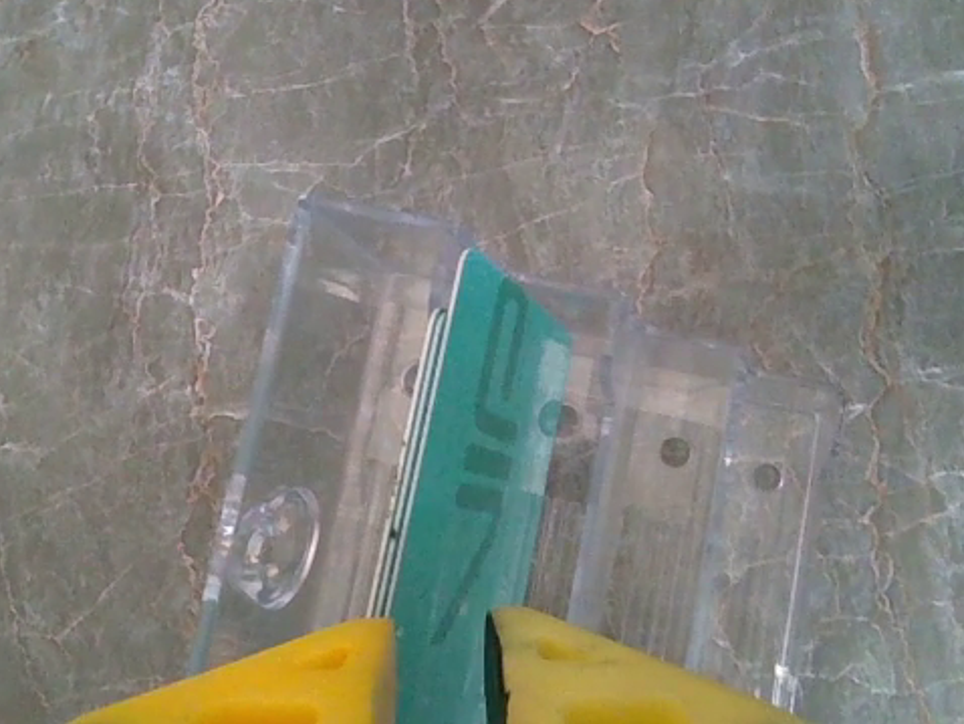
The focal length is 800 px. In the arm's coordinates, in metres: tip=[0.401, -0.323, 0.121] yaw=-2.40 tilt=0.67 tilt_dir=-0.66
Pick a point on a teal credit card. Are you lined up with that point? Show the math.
Teal credit card: pixel (497, 362)
Going straight down, the gripper lands at: (456, 630)
Gap right in the image ≈ 0.007 m
Gap up in the image ≈ 0.040 m
Image right, in the arm's axes = (cos(yaw), sin(yaw)) = (cos(-2.40), sin(-2.40)) = (-0.737, -0.675)
Image up, in the arm's axes = (-sin(yaw), cos(yaw)) = (0.675, -0.737)
Move = gap right × image right + gap up × image up = 0.007 × (-0.737, -0.675) + 0.040 × (0.675, -0.737) = (0.022, -0.034) m
Target = tip + move = (0.401, -0.323) + (0.022, -0.034) = (0.423, -0.357) m
Distance to move = √(0.022² + (-0.034)²) = 0.040 m
Lined up (within 0.02 m)? 0.040 ≥ 0.02, so no
